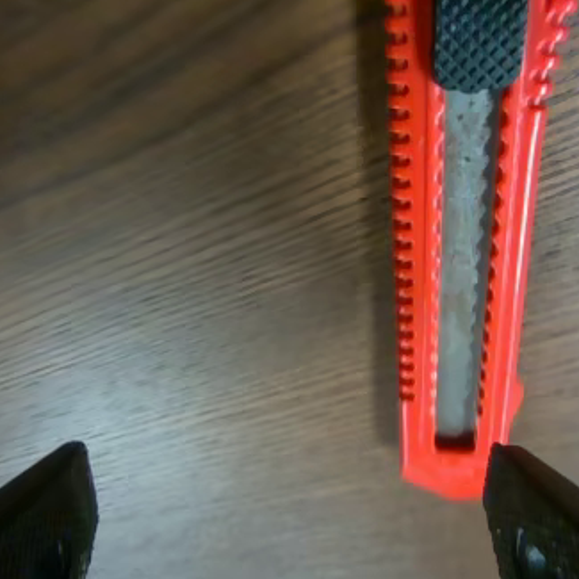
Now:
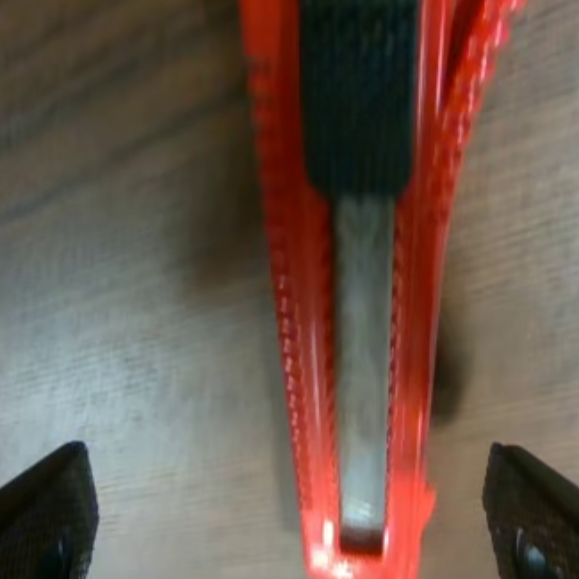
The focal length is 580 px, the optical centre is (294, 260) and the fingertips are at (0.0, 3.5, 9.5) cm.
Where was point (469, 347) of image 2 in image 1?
[555, 240]
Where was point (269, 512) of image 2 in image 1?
[365, 425]
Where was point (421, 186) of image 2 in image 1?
[525, 77]
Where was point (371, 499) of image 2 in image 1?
[465, 392]
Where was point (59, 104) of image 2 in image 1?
[211, 35]
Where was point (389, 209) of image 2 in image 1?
[496, 102]
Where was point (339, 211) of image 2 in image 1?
[453, 107]
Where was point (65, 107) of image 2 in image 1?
[215, 38]
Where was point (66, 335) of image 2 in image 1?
[189, 254]
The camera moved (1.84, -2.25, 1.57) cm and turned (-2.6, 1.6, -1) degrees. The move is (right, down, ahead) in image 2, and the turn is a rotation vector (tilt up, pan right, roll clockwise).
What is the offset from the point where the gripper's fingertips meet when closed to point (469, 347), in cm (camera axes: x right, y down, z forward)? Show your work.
Same point in image 1: (555, 240)
Lens distortion: small
Without the rotation = (555, 240) rotated by (2.6, -1.6, 1) degrees = (537, 218)
Parallax in y = 218 - 347 = -129 px
Pixels from centre = 218 - 260 = -42 px
Depth = (focal length × move down - pixels from centre × move ahead) / parallax = (580 × (-2.25) - (-42) × 1.57) / (-129) = (-1305 - (-65.94)) / (-129) = -1239.06 / (-129) = 9.6 cm
Right of the camera = (x - centre x) × depth / focal length = (469 - 294) × 9.6 / 580 = 2.9 cm
Down from the camera = (y - centre y) × depth / focal length = (347 - 260) × 9.6 / 580 = 1.4 cm
From the fingertips = (right, down, depth) - fingertips = (2.9, 1.4, 9.6) - (0.0, 3.5, 9.5) = (2.9, -2.1, 0.1) cm
Would closing now pinch that exact spot? no
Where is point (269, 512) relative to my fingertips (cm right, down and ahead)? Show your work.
Same point in image 1: (365, 425)
Lens distortion: small
Without the rotation = (365, 425) rotated by (2.6, -1.6, 1) degrees = (345, 398)
Parallax in y = 398 - 512 = -114 px
Pixels from centre = 398 - 260 = 138 px
Depth = (focal length × move down - pixels from centre × move ahead) / parallax = (580 × (-2.25) - 138 × 1.57) / (-114) = (-1305 - 216.66) / (-114) = -1521.66 / (-114) = 13.3 cm
Right of the camera = (x - centre x) × depth / focal length = (269 - 294) × 13.3 / 580 = -0.6 cm
Down from the camera = (y - centre y) × depth / focal length = (512 - 260) × 13.3 / 580 = 5.8 cm
From the fingertips = (right, down, depth) - fingertips = (-0.6, 5.8, 13.3) - (0.0, 3.5, 9.5) = (-0.6, 2.3, 3.8) cm
Would closing now pinch that exact spot? no
